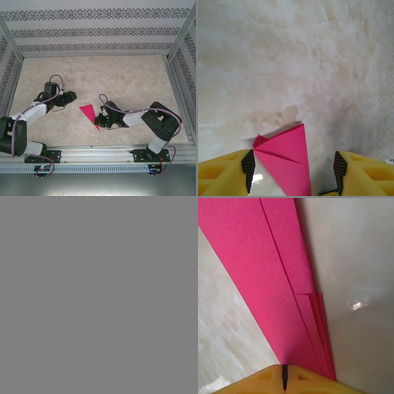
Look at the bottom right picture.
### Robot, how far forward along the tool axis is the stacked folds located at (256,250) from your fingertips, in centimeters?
That'd be 1.1 centimeters.

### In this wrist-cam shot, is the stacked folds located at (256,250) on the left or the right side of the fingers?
Hmm, left.

